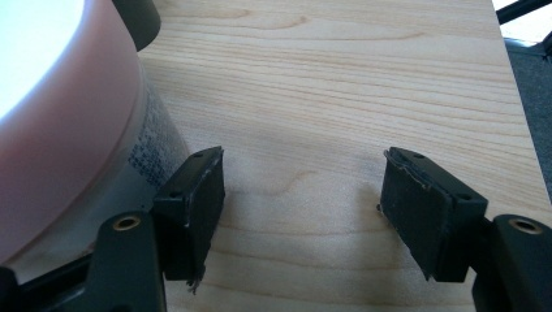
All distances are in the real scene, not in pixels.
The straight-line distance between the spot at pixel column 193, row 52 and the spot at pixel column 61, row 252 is 12 centimetres.
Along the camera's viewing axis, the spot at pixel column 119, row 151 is 6 centimetres out.
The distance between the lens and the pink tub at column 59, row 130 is 5 centimetres.
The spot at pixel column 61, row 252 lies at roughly 6 centimetres from the camera.
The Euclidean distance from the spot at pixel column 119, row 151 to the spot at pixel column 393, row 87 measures 12 centimetres.
